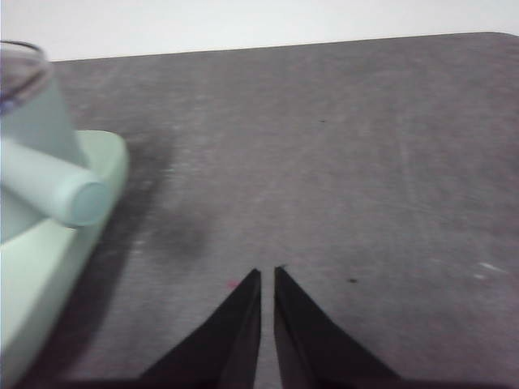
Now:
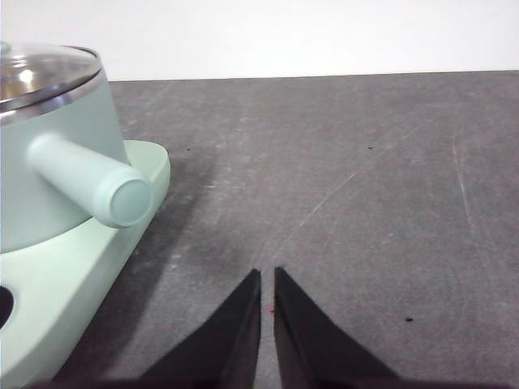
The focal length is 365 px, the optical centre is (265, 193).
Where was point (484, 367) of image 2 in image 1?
[416, 317]
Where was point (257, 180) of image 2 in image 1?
[215, 160]
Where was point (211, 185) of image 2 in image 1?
[170, 168]
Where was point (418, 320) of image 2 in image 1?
[361, 280]
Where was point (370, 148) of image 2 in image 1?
[322, 121]
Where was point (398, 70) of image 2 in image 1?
[350, 37]
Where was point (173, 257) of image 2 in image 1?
[136, 243]
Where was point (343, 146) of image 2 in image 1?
[297, 120]
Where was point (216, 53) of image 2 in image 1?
[167, 27]
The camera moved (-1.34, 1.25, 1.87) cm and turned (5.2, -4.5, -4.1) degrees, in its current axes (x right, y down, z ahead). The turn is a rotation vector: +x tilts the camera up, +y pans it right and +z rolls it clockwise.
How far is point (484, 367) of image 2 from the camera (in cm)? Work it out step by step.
Match in image 1: (416, 317)
Lens distortion: small
Without the rotation = (416, 317) rotated by (-5.2, 4.5, 4.1) degrees = (446, 373)
Disparity in x = 446 - 484 = -38 px
Pixels from centre = 446 - 265 = 181 px
Depth = (focal length · move right - pixels from centre · move ahead) / disparity = (365 · (-1.34) - 181 · 1.87) / (-38) = (-489.1 - 338.47) / (-38) = -827.57 / (-38) = 21.8 cm
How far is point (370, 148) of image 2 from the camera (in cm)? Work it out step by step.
Match in image 1: (322, 121)
Lens distortion: small
Without the rotation = (322, 121) rotated by (-5.2, 4.5, 4.1) degrees = (355, 159)
Disparity in x = 355 - 370 = -15 px
Pixels from centre = 355 - 265 = 90 px
Depth = (focal length · move right - pixels from centre · move ahead) / disparity = (365 · (-1.34) - 90 · 1.87) / (-15) = (-489.1 - 168.3) / (-15) = -657.4 / (-15) = 43.8 cm
